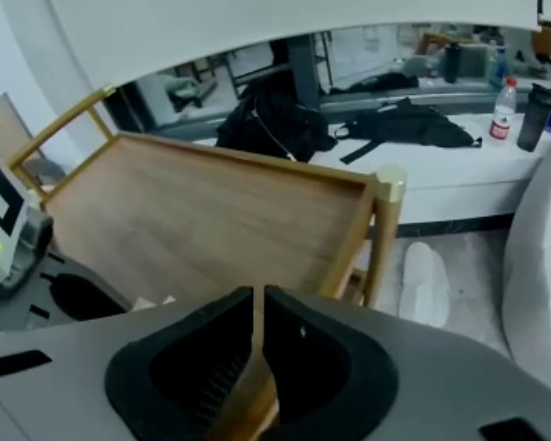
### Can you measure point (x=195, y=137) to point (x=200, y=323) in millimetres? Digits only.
1086

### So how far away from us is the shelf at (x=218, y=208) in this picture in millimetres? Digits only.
271

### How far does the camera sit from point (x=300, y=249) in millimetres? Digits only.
211

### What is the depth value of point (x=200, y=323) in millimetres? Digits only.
79

